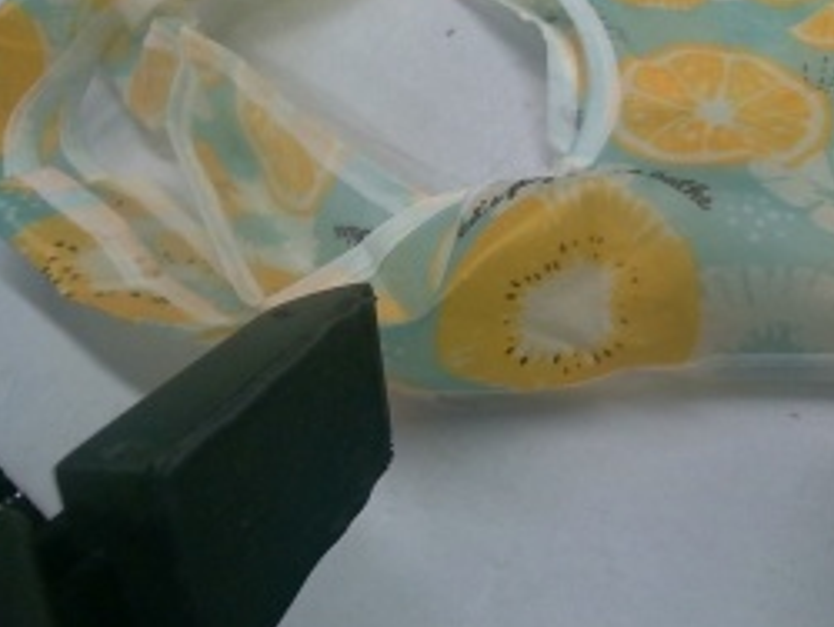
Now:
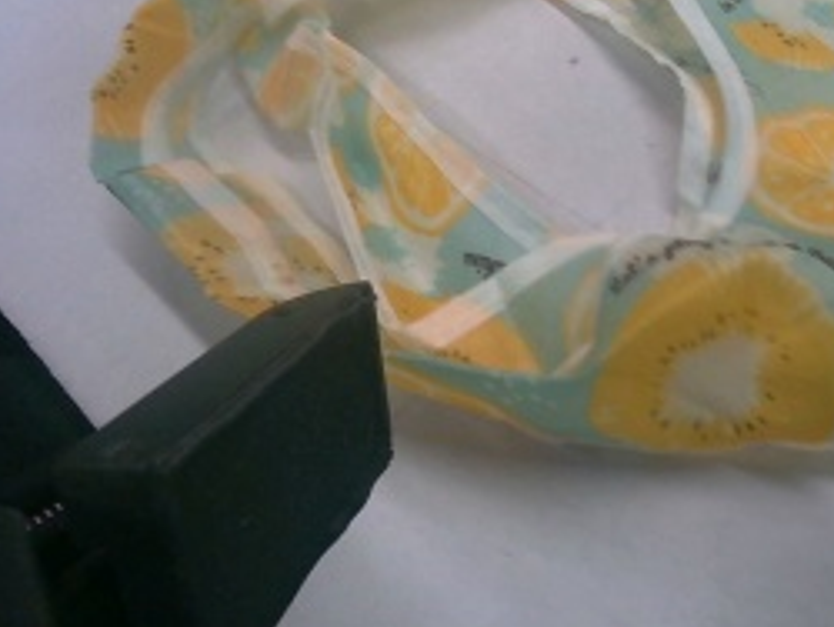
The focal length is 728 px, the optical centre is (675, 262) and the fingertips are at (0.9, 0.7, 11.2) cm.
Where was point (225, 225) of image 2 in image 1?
[82, 225]
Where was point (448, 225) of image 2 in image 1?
[318, 201]
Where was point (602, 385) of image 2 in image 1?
[447, 326]
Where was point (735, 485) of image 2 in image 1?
[617, 419]
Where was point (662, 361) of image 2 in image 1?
[507, 297]
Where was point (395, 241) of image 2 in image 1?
[275, 227]
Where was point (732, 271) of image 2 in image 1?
[570, 201]
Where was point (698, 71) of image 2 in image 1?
[563, 23]
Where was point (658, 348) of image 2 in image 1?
[502, 284]
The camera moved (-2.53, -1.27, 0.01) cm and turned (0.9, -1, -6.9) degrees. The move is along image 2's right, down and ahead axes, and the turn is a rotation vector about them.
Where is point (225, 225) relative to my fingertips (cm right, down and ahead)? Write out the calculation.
Match in image 1: (82, 225)
Lens distortion: small
With the camera's turn undone = (82, 225) rotated by (-0.9, 1, 6.9) degrees = (112, 168)
Shift in x = 112 − 225 = -113 px
Pixels from centre = 112 − 675 = -563 px
Depth = (focal length × move right − pixels from centre × move ahead) / shift = (728 × (-2.53) − (-563) × 0.01) / (-113) = (-1841.84 − (-5.63)) / (-113) = -1836.21 / (-113) = 16.2 cm
Right of the camera = (x − centre x) × depth / focal length = (225 − 675) × 16.2 / 728 = -10.0 cm
Down from the camera = (y − centre y) × depth / focal length = (225 − 262) × 16.2 / 728 = -0.8 cm
Offset = (right, down, depth) − fingertips = (-10.0, -0.8, 16.2) − (0.9, 0.7, 11.2) = (-10.9, -1.5, 5.0) cm
Would closing now pinch that exact spot? no
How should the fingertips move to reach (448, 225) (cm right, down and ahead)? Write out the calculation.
Match in image 1: (318, 201)
Lens distortion: small
With the camera's turn undone = (318, 201) rotated by (-0.9, 1, 6.9) degrees = (343, 172)
Shift in x = 343 − 448 = -105 px
Pixels from centre = 343 − 675 = -332 px
Depth = (focal length × move right − pixels from centre × move ahead) / shift = (728 × (-2.53) − (-332) × 0.01) / (-105) = (-1841.84 − (-3.32)) / (-105) = -1838.52 / (-105) = 17.5 cm
Right of the camera = (x − centre x) × depth / focal length = (448 − 675) × 17.5 / 728 = -5.5 cm
Down from the camera = (y − centre y) × depth / focal length = (225 − 262) × 17.5 / 728 = -0.9 cm
Offset = (right, down, depth) − fingertips = (-5.5, -0.9, 17.5) − (0.9, 0.7, 11.2) = (-6.4, -1.6, 6.3) cm
Would closing now pinch that exact spot? no
